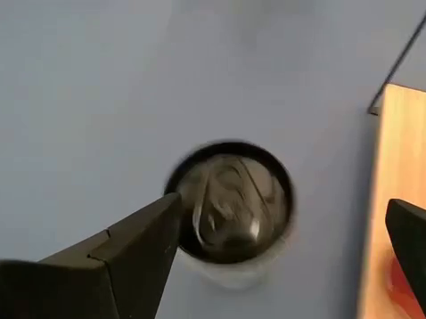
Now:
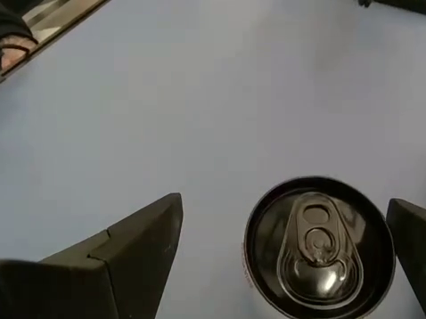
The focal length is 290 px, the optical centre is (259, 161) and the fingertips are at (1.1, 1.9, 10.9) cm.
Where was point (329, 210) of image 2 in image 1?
[239, 171]
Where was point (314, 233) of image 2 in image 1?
[226, 193]
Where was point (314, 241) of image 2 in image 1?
[226, 199]
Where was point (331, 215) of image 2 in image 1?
[240, 174]
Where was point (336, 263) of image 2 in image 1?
[248, 214]
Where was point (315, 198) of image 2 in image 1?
[226, 161]
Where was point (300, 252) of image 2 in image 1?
[217, 211]
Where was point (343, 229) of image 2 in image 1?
[252, 185]
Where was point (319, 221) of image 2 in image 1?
[231, 182]
